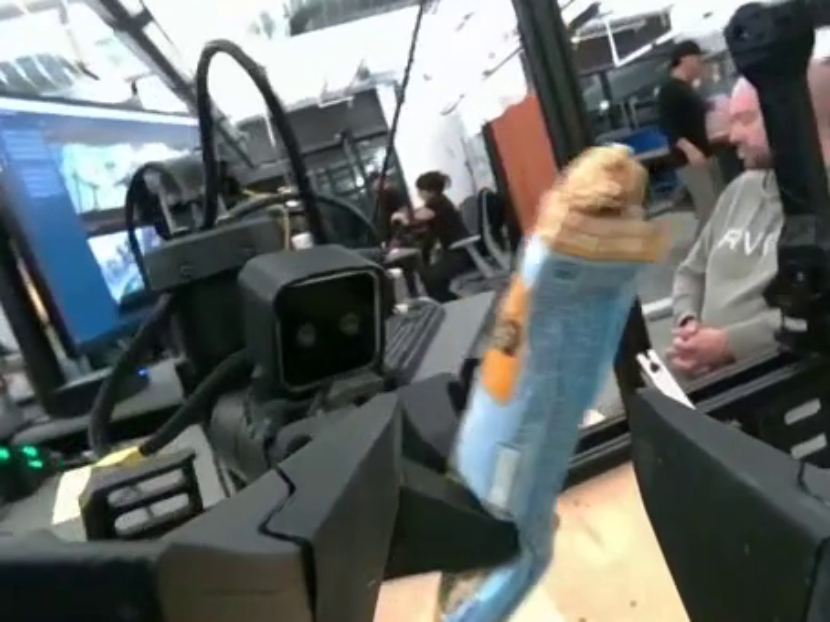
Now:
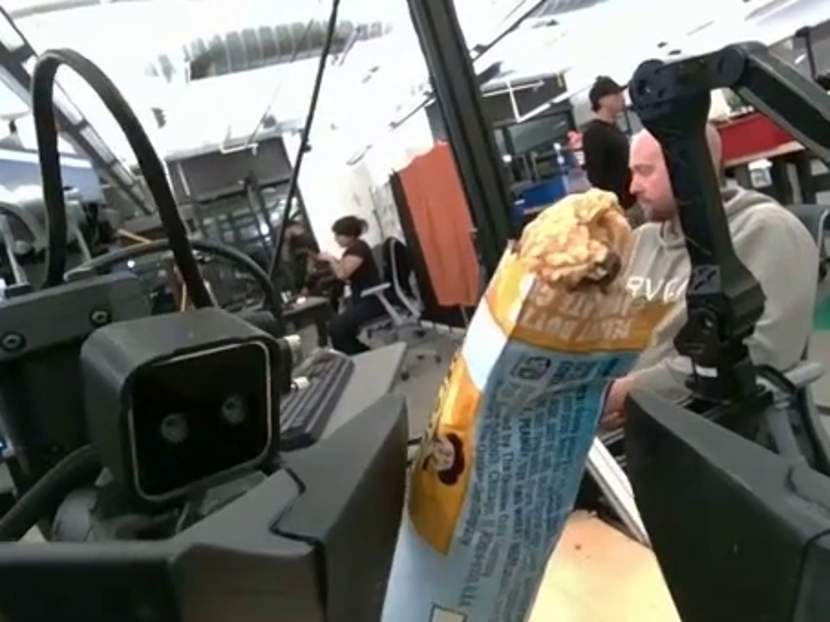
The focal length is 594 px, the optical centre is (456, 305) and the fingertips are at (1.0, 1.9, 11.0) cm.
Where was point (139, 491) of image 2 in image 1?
[284, 383]
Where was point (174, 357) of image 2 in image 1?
[307, 280]
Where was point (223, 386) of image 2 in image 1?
[343, 305]
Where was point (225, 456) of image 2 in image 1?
[346, 361]
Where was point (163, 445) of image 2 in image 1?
[300, 348]
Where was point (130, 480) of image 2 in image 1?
[277, 374]
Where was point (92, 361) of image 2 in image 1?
[247, 283]
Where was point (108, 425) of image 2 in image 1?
[262, 331]
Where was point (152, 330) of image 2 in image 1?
[290, 259]
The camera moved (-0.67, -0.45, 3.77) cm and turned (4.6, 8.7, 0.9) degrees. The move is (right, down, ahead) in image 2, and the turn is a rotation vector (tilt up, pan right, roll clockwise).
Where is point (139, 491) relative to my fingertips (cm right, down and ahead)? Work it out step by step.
Same point in image 1: (284, 383)
Lens distortion: small
With the camera's turn undone = (284, 383) rotated by (-4.6, -8.7, -0.9) degrees = (179, 442)
Shift in y = 442 − 491 = -49 px
Pixels from centre = 442 − 305 = 137 px
Depth = (focal length × move down − pixels from centre × move ahead) ÷ shift = (594 × (-0.45) − 137 × 3.77) ÷ (-49) = (-267.3 − 516.49) ÷ (-49) = -783.79 ÷ (-49) = 16.0 cm
Right of the camera = (x − centre x) × depth ÷ focal length = (139 − 456) × 16.0 ÷ 594 = -8.5 cm
Down from the camera = (y − centre y) × depth ÷ focal length = (491 − 305) × 16.0 ÷ 594 = 5.0 cm
From the fingertips = (right, down, depth) − fingertips = (-8.5, 5.0, 16.0) − (1.0, 1.9, 11.0) = (-9.5, 3.1, 5.0) cm
If I closed now, would that point be between the fingertips? no
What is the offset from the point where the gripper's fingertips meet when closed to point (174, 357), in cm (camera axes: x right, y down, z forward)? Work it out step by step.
Same point in image 1: (307, 280)
Lens distortion: small
With the camera's turn undone = (307, 280) rotated by (-4.6, -8.7, -0.9) degrees = (206, 331)
Shift in x = 206 − 174 = 32 px
Pixels from centre = 206 − 456 = -250 px
Depth = (focal length × move right − pixels from centre × move ahead) ÷ shift = (594 × (-0.67) − (-250) × 3.77) ÷ 32 = (-397.98 − (-942.5)) ÷ 32 = 544.52 ÷ 32 = 17.0 cm
Right of the camera = (x − centre x) × depth ÷ focal length = (174 − 456) × 17.0 ÷ 594 = -8.1 cm
Down from the camera = (y − centre y) × depth ÷ focal length = (357 − 305) × 17.0 ÷ 594 = 1.5 cm
From the fingertips = (right, down, depth) − fingertips = (-8.1, 1.5, 17.0) − (1.0, 1.9, 11.0) = (-9.1, -0.4, 6.0) cm
If I closed now, would that point be between the fingertips? no
